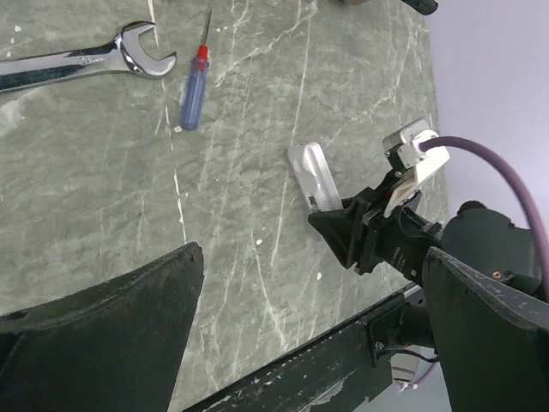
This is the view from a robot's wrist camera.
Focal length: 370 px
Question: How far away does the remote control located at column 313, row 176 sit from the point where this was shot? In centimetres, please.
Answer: The camera is 42.1 cm from the remote control located at column 313, row 176.

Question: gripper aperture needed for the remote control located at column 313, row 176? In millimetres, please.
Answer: Somewhere near 41 mm.

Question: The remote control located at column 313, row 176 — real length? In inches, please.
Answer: 3.2 in.

